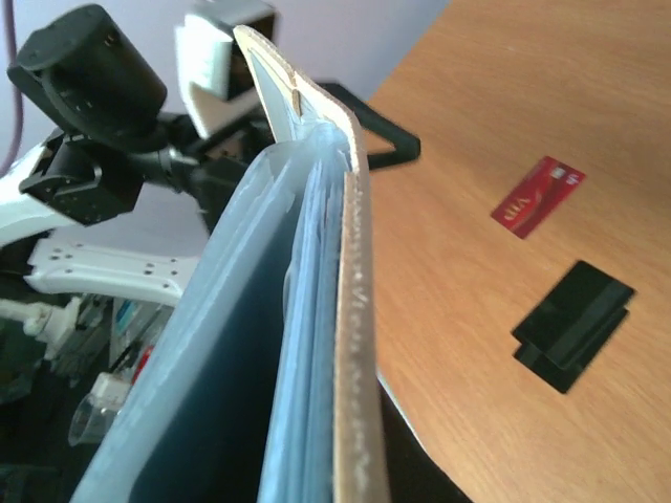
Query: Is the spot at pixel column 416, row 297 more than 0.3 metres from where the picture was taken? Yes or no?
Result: yes
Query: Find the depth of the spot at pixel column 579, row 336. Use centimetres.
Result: It's about 34.1 centimetres away.
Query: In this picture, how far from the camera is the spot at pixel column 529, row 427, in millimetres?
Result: That's 339 millimetres.
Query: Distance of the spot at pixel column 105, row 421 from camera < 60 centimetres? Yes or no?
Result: no
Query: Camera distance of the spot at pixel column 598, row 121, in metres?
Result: About 0.411 metres from the camera.
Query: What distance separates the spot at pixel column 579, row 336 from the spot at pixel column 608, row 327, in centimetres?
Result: 2.3 centimetres or so.
